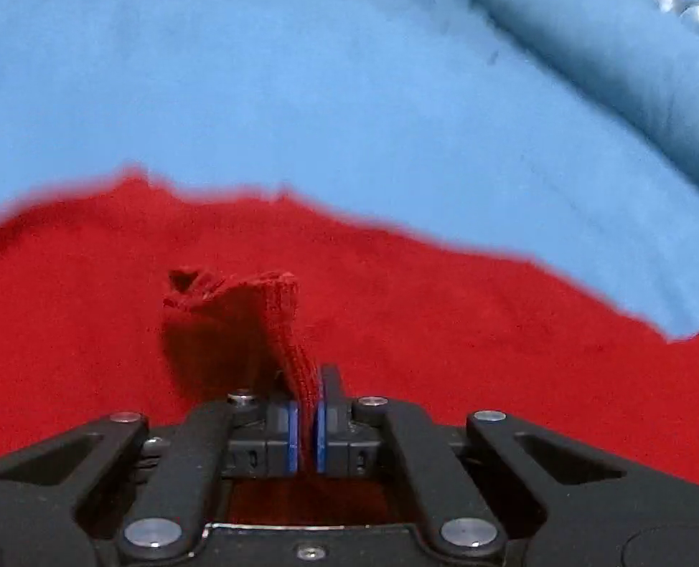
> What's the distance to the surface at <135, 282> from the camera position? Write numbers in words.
Twenty centimetres
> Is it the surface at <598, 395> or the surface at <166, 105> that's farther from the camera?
The surface at <166, 105>
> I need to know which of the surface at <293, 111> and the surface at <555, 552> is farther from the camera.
The surface at <293, 111>
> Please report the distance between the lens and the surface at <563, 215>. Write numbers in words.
Thirty-seven centimetres
